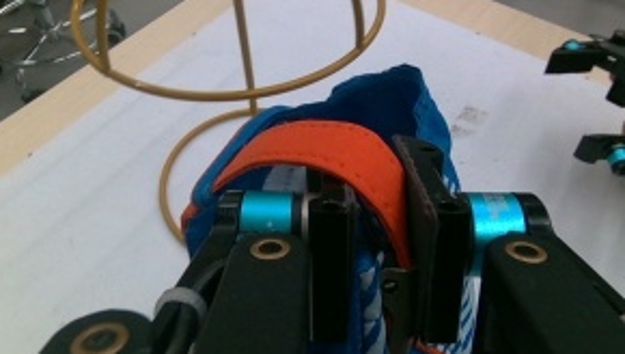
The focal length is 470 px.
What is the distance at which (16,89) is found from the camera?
1.31 m

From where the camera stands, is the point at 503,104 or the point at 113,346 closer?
the point at 113,346

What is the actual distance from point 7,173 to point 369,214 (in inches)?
15.31

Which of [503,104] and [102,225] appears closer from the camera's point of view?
[102,225]

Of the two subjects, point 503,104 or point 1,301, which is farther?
point 503,104

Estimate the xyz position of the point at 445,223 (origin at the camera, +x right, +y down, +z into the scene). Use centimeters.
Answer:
(2.1, 0.7, 7.5)

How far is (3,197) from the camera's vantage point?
14.51 inches

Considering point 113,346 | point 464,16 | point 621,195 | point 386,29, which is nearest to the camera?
point 113,346

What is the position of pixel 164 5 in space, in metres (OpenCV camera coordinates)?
(-0.507, -0.590, 1.592)

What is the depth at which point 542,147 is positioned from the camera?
430mm

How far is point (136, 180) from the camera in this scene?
1.263 ft

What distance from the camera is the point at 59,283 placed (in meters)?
0.33

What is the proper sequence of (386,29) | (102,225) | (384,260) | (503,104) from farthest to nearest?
1. (386,29)
2. (503,104)
3. (102,225)
4. (384,260)

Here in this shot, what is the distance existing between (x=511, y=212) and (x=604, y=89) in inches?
19.72

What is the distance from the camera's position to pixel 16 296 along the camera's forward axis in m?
0.32

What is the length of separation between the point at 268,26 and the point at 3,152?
0.28 meters

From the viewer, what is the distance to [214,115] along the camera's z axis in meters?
0.43

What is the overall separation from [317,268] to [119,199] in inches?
13.02

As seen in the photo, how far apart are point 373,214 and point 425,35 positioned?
0.48 metres

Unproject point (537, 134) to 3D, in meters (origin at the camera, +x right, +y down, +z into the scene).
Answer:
(0.216, -0.040, 0.440)

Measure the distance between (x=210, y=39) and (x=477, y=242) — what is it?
46.7 centimetres

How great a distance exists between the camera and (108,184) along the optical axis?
381 millimetres

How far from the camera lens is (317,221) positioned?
7.9 cm
